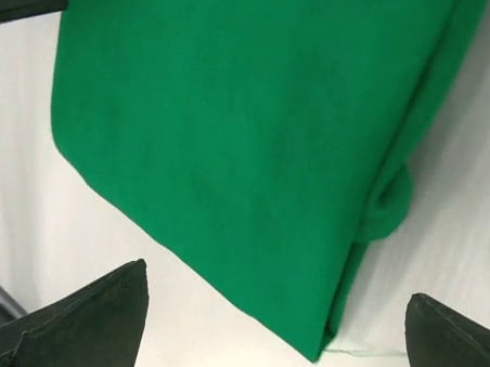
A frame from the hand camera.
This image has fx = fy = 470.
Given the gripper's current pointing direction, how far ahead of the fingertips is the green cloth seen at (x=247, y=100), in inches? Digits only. 4.5
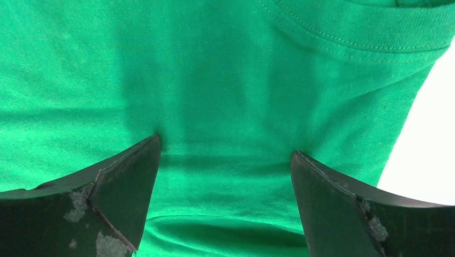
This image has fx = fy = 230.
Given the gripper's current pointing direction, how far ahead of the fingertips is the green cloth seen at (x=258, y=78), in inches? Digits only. 0.9
